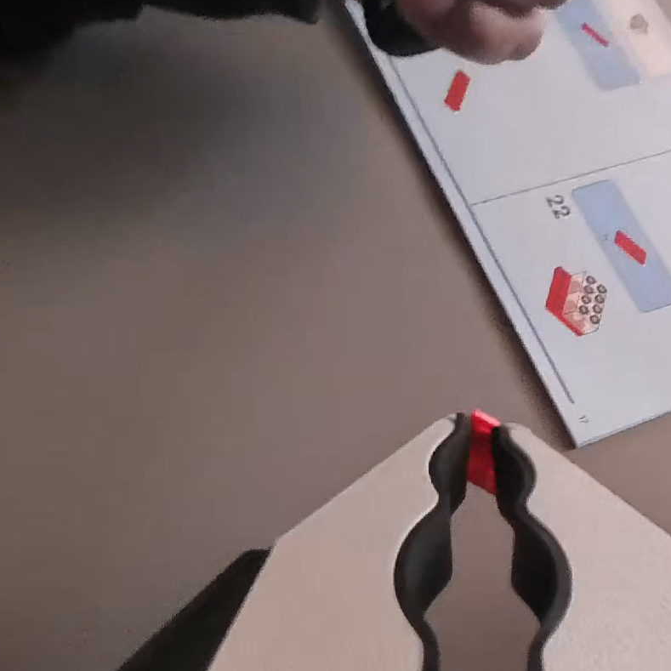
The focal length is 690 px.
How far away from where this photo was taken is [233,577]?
92 mm

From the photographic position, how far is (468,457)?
135 mm

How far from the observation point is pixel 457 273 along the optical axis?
23.9cm

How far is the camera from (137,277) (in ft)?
0.795

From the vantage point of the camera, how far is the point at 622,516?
94mm

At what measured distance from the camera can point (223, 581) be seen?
3.58 inches

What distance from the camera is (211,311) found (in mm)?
235

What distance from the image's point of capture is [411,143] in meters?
0.269
